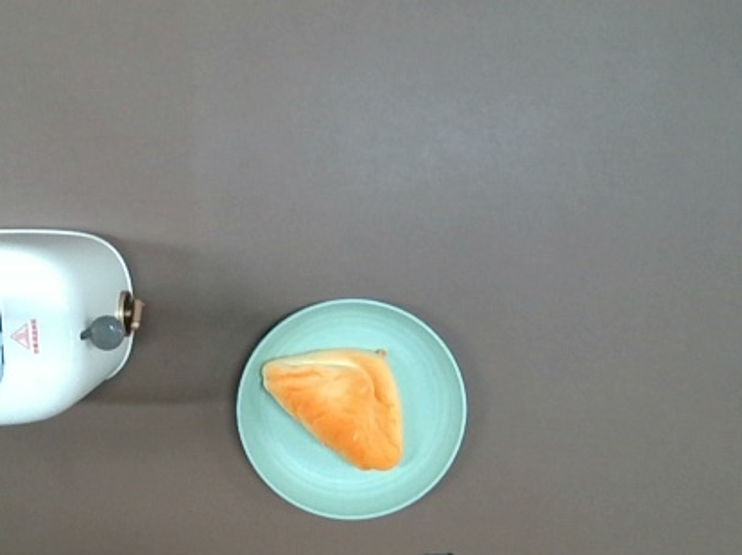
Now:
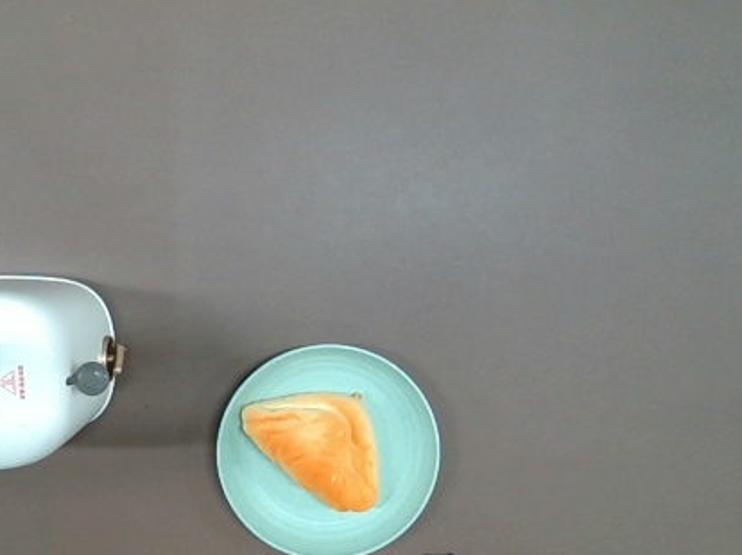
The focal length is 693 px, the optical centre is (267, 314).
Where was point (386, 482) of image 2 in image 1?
[410, 440]
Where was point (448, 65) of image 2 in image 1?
[481, 3]
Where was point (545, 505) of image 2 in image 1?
[575, 466]
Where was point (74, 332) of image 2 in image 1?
[88, 286]
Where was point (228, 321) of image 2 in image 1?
[248, 275]
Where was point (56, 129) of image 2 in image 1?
[70, 78]
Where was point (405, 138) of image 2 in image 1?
[434, 83]
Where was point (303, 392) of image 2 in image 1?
[325, 349]
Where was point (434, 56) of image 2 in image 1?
out of view
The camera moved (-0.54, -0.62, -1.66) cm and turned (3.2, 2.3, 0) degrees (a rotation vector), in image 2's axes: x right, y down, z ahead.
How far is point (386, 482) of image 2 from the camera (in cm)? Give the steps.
Same point in image 1: (410, 440)
Lens distortion: small
Corrected for the turn = (410, 440) rotated by (-3.2, -2.3, 0) degrees = (383, 479)
Shift in x = 383 − 386 = -3 px, too small to triangulate
Depth by eye ≈ 63.5 cm
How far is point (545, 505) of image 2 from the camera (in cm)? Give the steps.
Same point in image 1: (575, 466)
Lens distortion: small
Corrected for the turn = (575, 466) rotated by (-3.2, -2.3, 0) degrees = (546, 504)
Shift in x = 546 − 545 = 1 px, too small to triangulate
Depth by eye ≈ 64.6 cm
